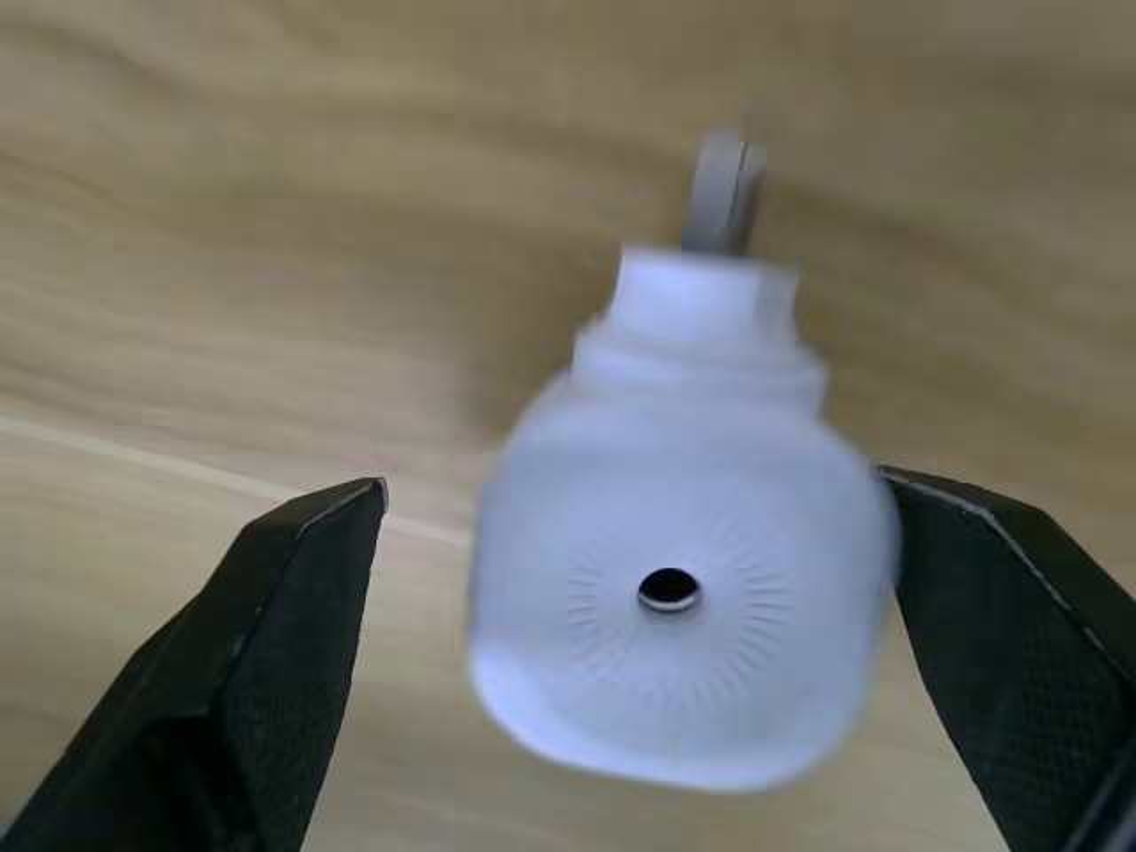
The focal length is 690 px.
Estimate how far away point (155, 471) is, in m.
0.132
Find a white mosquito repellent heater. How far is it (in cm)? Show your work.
Location: (687, 545)
Edges: (635, 778), (748, 259)
Span in pixels = √((748 - 635)² + (778 - 259)²) = 531 px
True span ≈ 6.8 cm
Depth = focal length · true span / span in pixels = 690 · 6.8 / 531 = 8.8 cm
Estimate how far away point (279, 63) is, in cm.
10.9
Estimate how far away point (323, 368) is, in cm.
12.3
